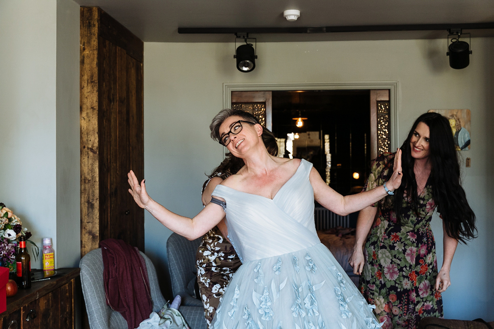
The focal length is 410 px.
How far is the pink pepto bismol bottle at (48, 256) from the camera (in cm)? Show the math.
Edge pixels: (47, 237), (48, 271)
True span ~ 20.7 cm
Span in the image = sqrt((48 - 47)**2 + (271 - 237)**2) = 34 px
Depth = focal length * true span / span in the image = 410 * 20.7 / 34 = 249.6 cm
